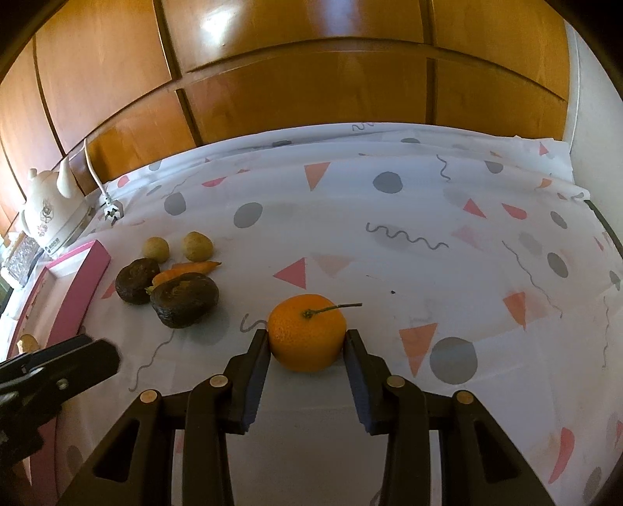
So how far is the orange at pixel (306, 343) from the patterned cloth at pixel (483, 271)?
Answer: Best guess: 14 centimeters.
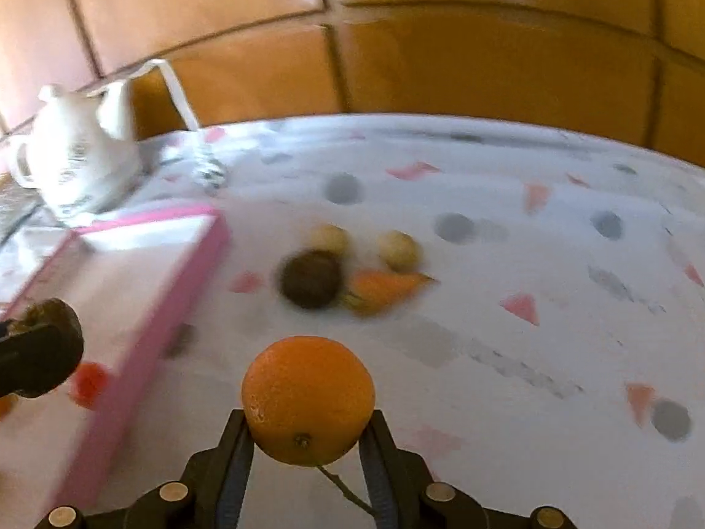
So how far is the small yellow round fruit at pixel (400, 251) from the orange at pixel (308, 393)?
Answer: Best guess: 16 centimeters.
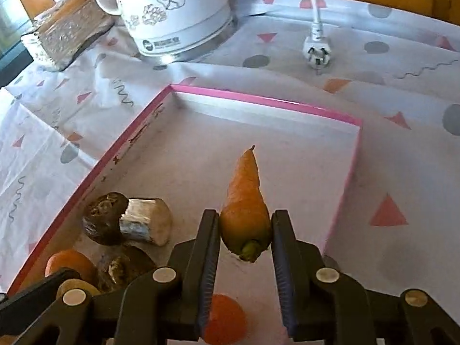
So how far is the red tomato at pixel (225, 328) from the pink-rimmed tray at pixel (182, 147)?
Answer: Best guess: 16 centimeters.
